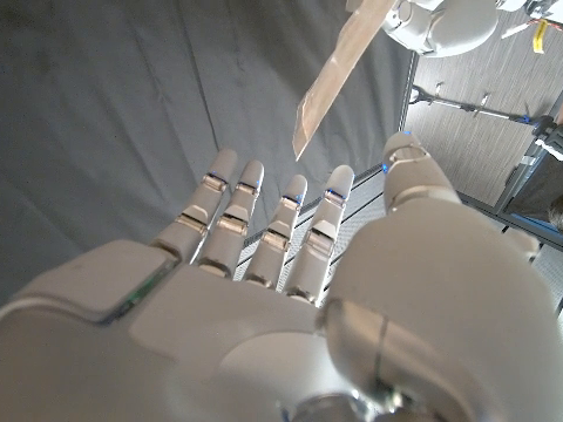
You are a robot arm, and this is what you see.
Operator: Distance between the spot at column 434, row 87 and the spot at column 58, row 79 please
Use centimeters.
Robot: Roughly 209.7 centimeters in a straight line.
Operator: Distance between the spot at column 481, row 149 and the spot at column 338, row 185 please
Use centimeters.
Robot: Roughly 214.4 centimeters in a straight line.
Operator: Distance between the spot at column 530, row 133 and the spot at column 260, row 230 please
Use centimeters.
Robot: Roughly 175.4 centimeters in a straight line.
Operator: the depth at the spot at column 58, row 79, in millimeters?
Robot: 420 millimeters, roughly.
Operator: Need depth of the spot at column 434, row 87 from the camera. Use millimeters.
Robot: Maybe 1844 millimeters.
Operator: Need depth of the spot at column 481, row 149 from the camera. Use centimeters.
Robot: Maybe 177.9 centimeters.
